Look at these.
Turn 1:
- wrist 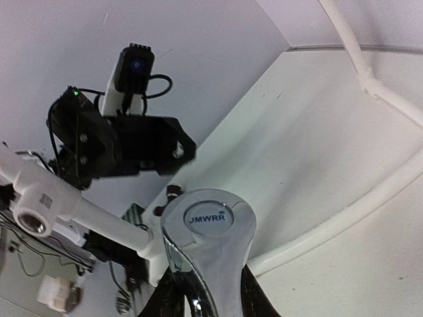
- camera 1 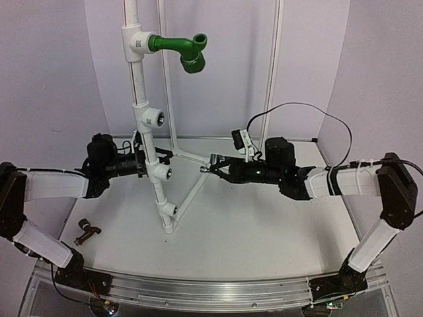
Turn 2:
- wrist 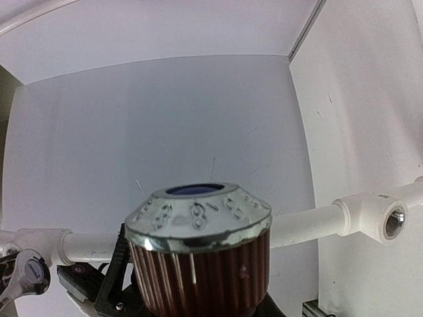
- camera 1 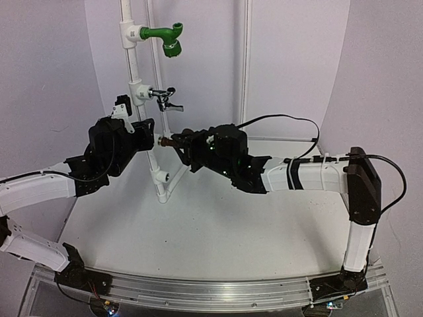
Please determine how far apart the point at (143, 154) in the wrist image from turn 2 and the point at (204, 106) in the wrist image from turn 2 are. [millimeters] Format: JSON {"value_mm": 210}
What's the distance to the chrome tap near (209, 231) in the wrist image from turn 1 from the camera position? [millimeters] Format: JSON {"value_mm": 66}
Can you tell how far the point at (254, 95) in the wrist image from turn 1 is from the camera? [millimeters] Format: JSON {"value_mm": 632}
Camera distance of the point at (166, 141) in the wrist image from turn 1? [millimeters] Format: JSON {"value_mm": 238}
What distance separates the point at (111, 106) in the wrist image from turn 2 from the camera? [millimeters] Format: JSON {"value_mm": 616}
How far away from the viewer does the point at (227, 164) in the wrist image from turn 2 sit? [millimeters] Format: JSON {"value_mm": 584}
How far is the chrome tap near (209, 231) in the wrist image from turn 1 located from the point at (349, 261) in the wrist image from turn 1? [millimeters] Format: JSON {"value_mm": 257}
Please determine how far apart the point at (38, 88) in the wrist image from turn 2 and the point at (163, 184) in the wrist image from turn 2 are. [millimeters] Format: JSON {"value_mm": 572}
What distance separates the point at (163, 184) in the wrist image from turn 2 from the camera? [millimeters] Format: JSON {"value_mm": 574}
